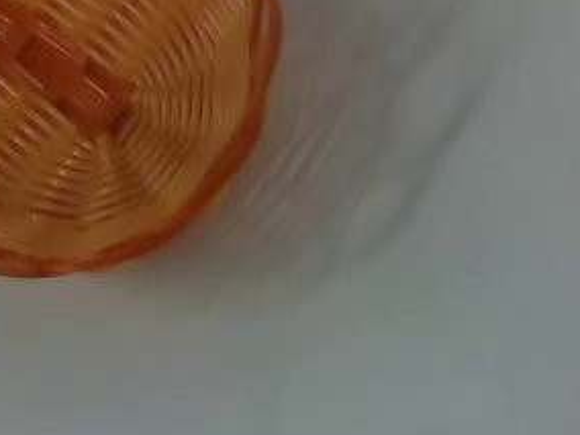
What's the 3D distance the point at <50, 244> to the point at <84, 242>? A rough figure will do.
around 1 centimeter
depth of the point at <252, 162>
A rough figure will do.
around 33 centimeters
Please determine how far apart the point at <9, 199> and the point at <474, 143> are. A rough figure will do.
around 12 centimeters
